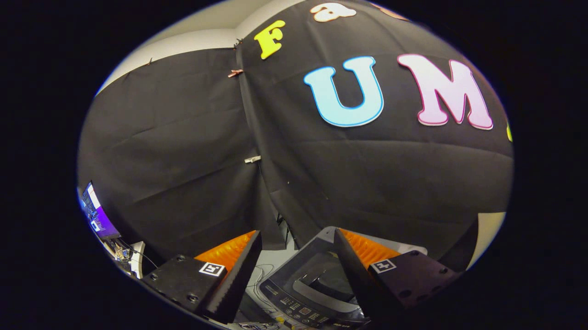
how far behind the small square marker @ <212, 269>, depth-wise, is point <375, 103>, in inches? Number only. -> 14.8
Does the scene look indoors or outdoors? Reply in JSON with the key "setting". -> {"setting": "indoors"}
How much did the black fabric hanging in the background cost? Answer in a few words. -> Can't tell from the photo.
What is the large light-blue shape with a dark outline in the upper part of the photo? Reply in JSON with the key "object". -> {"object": "letter U"}
